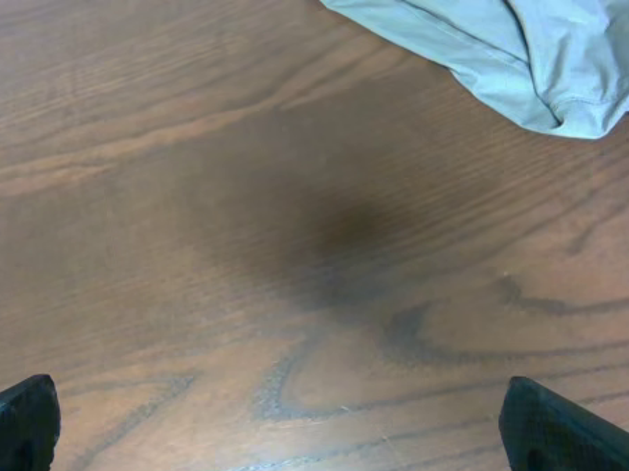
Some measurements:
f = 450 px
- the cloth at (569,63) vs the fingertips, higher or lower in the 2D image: higher
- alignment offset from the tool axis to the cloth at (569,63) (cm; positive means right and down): (21, -6)
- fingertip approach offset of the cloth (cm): 28
